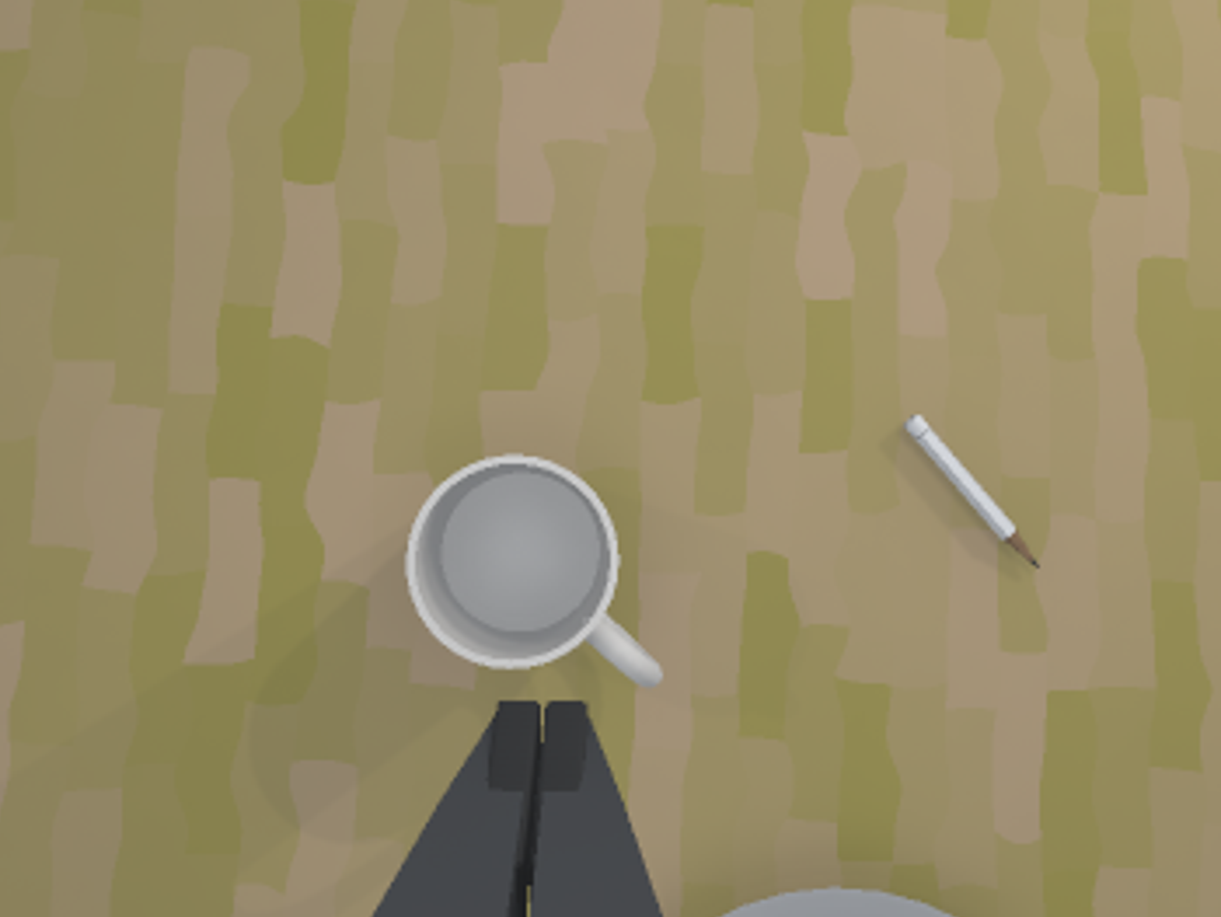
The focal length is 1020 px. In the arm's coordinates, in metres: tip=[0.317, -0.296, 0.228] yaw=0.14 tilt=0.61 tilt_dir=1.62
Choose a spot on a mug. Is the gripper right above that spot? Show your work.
Mug: at (521, 566)
Where the gripper would land if lowered vertically: (551, 581)
Gap right in the picture ≈ -0.012 m
Gap up in the picture ≈ 0.006 m
Picture right, in the arm's axes = (cos(yaw), sin(yaw)) = (cos(0.14), sin(0.14)) = (0.990, 0.140)
Picture up, in the arm's axes = (-sin(yaw), cos(yaw)) = (-0.140, 0.990)
Move = gap right × picture right + gap up × picture up = -0.012 × (0.990, 0.140) + 0.006 × (-0.140, 0.990) = (-0.013, 0.004) m
New position = tip + move = (0.317, -0.296) + (-0.013, 0.004) = (0.304, -0.292) m
Length of the move = √((-0.013)² + 0.004²) = 0.014 m
Lined up (within 0.02 m)? 0.014 < 0.02, so yes
